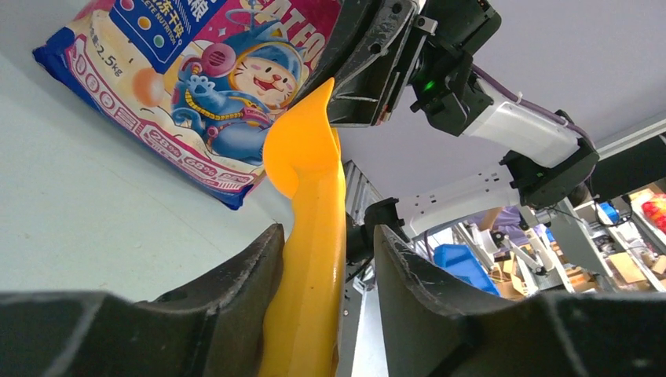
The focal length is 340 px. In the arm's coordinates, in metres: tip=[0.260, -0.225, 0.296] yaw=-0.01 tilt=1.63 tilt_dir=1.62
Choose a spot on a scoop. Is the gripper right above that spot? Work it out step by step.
Scoop: at (301, 145)
Where the gripper would land: (85, 368)
Offset right in the picture: about -0.017 m, ignoring height (the point only appears right of the landing spot because of the viewpoint)
Offset up in the picture: about 0.046 m
Picture right, in the arm's axes = (cos(yaw), sin(yaw)) = (cos(-0.01), sin(-0.01)) = (1.000, -0.010)
Picture up, in the arm's axes = (-sin(yaw), cos(yaw)) = (0.010, 1.000)
Move = offset right * picture right + offset up * picture up = -0.017 * (1.000, -0.010) + 0.046 * (0.010, 1.000) = (-0.017, 0.046) m
Target = tip + move = (0.260, -0.225) + (-0.017, 0.046) = (0.243, -0.179) m
Length of the move = sqrt((-0.017)^2 + 0.046^2) = 0.049 m
Lined up (within 0.02 m)? 0.049 >= 0.02, so no
